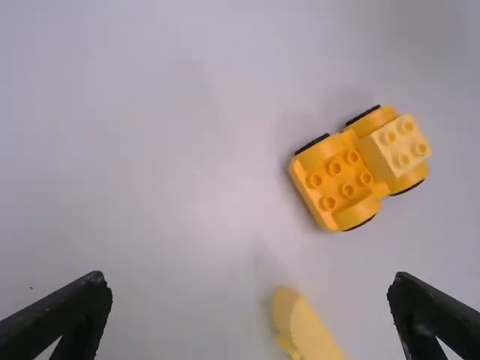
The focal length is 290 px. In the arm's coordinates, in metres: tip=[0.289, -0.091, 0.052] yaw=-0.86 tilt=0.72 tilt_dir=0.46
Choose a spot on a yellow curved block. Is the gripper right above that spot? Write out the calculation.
Yellow curved block: at (304, 337)
Going straight down, the gripper lands at: (217, 272)
Error right in the picture: about 0.047 m
Error up in the picture: about -0.035 m
Picture right, in the arm's axes = (cos(yaw), sin(yaw)) = (cos(-0.86), sin(-0.86)) = (0.652, -0.758)
Picture up, in the arm's axes = (-sin(yaw), cos(yaw)) = (0.758, 0.652)
Move = error right * picture right + error up * picture up = 0.047 * (0.652, -0.758) + (-0.035) * (0.758, 0.652) = (0.004, -0.058) m
New position = tip + move = (0.289, -0.091) + (0.004, -0.058) = (0.293, -0.149) m
Distance to move = sqrt(0.004^2 + (-0.058)^2) = 0.058 m
Lined up (within 0.02 m)? 0.058 >= 0.02, so no
